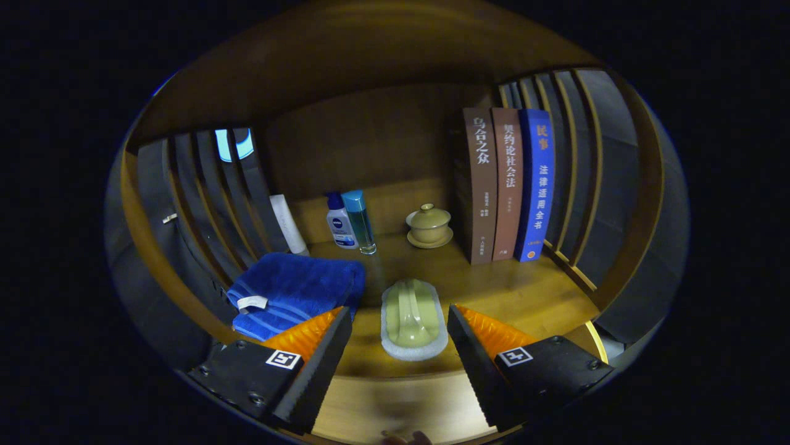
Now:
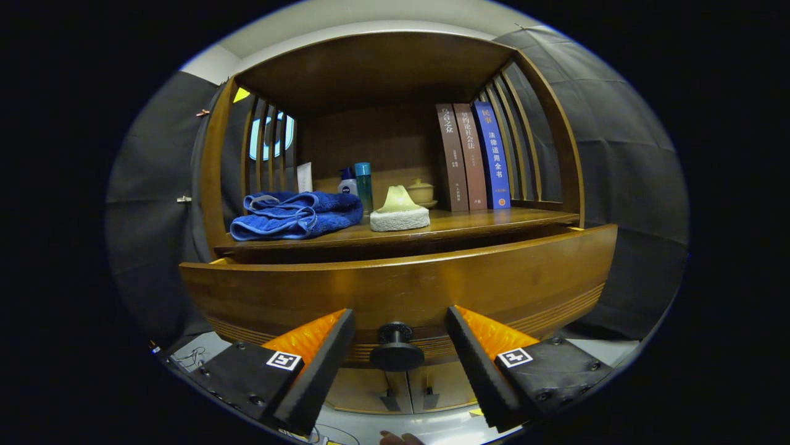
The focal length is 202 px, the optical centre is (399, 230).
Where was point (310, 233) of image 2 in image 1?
hidden
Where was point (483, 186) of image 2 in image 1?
[514, 236]
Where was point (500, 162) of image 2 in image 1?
[545, 208]
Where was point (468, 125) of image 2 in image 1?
[512, 149]
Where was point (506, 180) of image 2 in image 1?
[543, 232]
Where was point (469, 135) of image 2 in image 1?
[511, 165]
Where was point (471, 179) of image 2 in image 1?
[502, 228]
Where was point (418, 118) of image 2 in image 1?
[426, 106]
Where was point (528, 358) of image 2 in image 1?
on the gripper
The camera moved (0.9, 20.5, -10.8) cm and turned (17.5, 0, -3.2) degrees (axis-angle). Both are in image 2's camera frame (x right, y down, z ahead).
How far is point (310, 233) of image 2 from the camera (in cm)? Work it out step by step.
In image 1: hidden, so can't triangulate
Estimated depth ≈ 22.0 cm
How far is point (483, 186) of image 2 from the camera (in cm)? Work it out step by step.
In image 1: (514, 236)
Lens distortion: too large to triangulate
Estimated depth ≈ 37.2 cm
